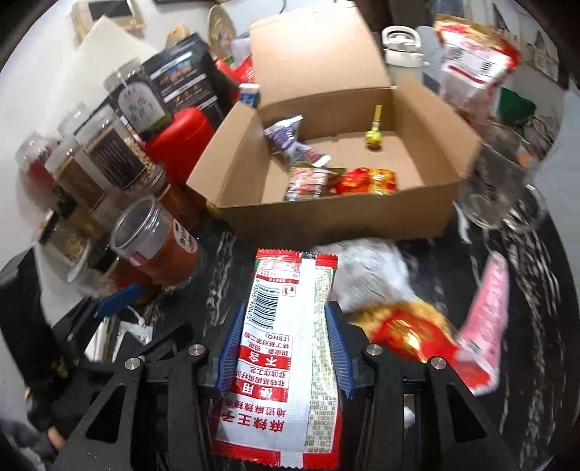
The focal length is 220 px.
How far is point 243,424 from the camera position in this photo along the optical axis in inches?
2.68

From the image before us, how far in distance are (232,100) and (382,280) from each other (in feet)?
1.25

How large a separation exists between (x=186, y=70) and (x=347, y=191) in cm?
33.1

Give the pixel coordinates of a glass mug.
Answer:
[500, 196]

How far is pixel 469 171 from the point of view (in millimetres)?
134

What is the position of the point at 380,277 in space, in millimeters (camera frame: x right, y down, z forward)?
(73, 23, 162)

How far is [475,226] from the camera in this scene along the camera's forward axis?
0.649ft

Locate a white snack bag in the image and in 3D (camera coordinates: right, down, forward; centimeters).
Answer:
(366,275), at (6.4, 2.2, 16.7)

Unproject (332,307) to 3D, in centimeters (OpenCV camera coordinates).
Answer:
(2.4, 3.1, 11.0)

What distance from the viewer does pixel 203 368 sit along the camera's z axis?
0.226 feet

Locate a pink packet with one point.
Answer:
[486, 308]

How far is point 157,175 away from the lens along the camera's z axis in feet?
0.81

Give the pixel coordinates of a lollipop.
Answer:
(373, 136)

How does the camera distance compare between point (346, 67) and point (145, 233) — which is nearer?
point (145, 233)

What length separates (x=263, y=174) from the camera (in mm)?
334

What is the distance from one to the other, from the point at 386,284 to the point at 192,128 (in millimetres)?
290

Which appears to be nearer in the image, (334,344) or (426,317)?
(334,344)

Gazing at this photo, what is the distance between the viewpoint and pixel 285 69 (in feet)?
0.97

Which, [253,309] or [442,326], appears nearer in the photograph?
[253,309]

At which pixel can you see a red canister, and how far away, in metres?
[181, 141], 0.246 metres

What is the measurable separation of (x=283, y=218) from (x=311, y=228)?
29mm

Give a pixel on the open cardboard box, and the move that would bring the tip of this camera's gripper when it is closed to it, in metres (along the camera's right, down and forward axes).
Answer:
(337, 225), offset (0.047, -0.057, 0.075)

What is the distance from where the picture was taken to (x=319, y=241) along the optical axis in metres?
0.23
